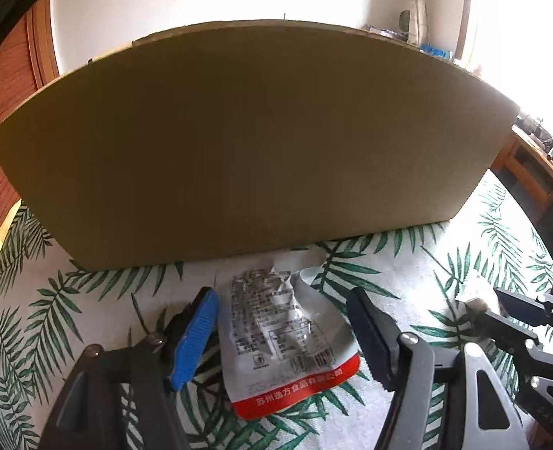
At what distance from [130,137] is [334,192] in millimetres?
92

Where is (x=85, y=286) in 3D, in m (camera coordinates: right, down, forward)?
(-0.135, 0.042, 0.120)

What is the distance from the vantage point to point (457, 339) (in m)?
0.102

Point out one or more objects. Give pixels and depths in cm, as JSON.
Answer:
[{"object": "grey-and-red snack pouch", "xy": [285, 344], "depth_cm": 9.1}, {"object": "cardboard box", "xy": [247, 149], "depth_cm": 8.2}]

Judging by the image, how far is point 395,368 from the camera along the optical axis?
0.194ft

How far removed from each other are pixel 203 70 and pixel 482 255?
0.229 m

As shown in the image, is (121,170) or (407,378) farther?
(121,170)

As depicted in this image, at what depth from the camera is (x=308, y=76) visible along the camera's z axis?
6.3 cm

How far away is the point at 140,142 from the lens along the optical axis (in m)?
0.068

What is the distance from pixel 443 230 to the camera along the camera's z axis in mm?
160

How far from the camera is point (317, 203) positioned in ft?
0.380

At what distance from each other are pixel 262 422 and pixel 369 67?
0.152m

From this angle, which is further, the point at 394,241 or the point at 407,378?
the point at 394,241

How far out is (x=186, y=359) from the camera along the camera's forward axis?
0.069 m

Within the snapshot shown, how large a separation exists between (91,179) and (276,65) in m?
0.082

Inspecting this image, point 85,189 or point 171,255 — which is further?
point 171,255

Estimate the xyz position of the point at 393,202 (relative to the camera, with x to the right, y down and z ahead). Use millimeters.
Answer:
(70, -14, 128)

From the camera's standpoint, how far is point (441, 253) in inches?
5.73
